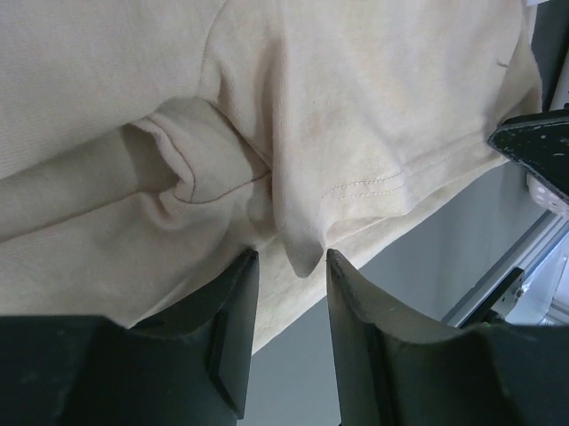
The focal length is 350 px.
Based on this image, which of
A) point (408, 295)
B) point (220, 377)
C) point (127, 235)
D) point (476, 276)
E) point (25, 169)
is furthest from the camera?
point (476, 276)

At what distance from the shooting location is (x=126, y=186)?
0.107 m

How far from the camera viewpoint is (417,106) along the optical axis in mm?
175

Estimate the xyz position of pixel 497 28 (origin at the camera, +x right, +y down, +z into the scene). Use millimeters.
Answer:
(114, -101, 187)

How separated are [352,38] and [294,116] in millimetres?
44

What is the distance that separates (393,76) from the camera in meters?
0.157

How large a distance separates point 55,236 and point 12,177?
0.020 meters

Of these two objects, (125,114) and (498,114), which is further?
(498,114)

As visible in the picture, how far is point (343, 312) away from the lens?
0.083 m

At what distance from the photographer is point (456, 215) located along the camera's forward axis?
267 mm

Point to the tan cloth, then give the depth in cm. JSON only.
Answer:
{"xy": [356, 106], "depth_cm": 14.3}

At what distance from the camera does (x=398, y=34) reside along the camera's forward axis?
149mm

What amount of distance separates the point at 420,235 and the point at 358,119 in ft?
0.426

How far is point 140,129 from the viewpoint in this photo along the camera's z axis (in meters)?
0.101

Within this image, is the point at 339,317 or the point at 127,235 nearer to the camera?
the point at 339,317

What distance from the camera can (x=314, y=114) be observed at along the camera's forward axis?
12.7 cm

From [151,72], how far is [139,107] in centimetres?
1.0

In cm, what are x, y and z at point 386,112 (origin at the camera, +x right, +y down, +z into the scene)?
(4.5, -4.7, 16.1)
